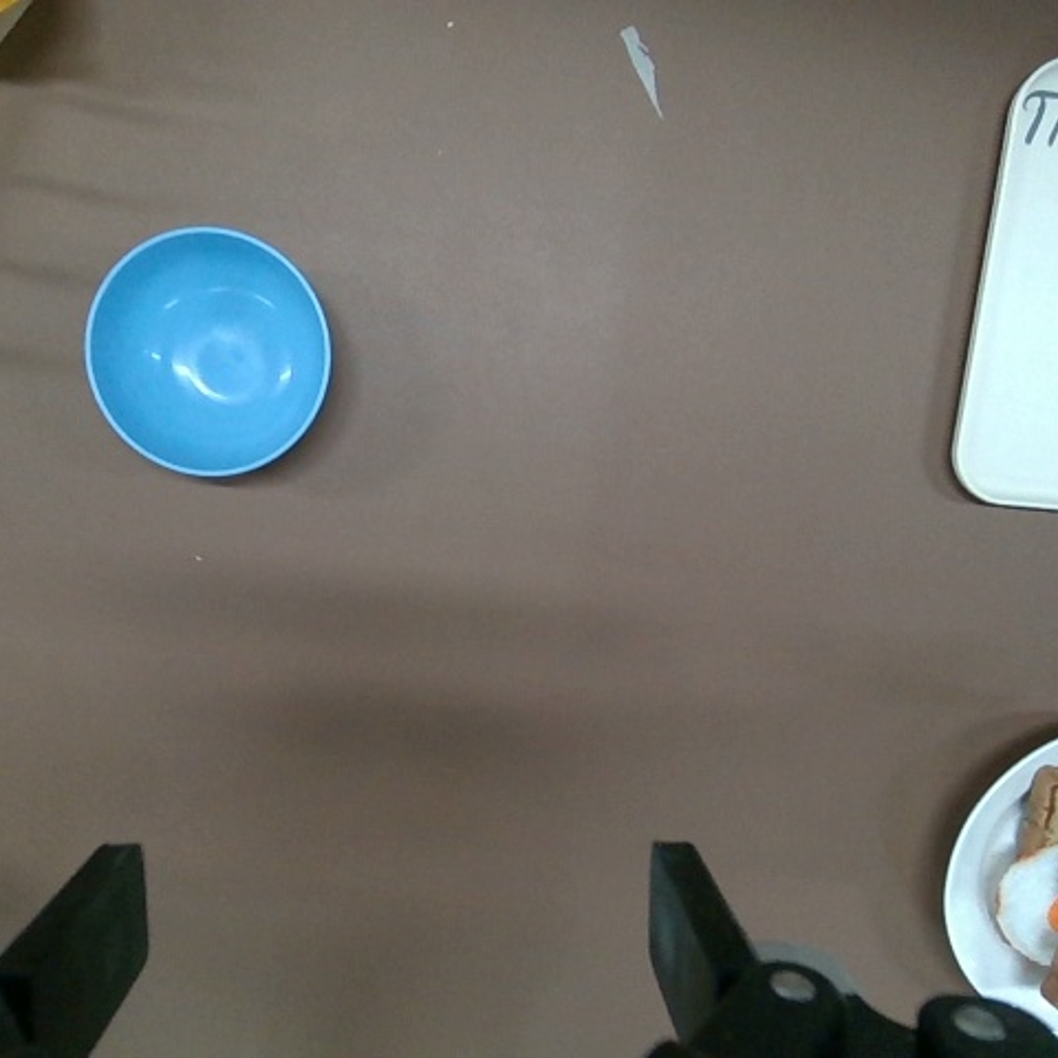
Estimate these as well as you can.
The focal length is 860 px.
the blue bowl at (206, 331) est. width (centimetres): 13.3
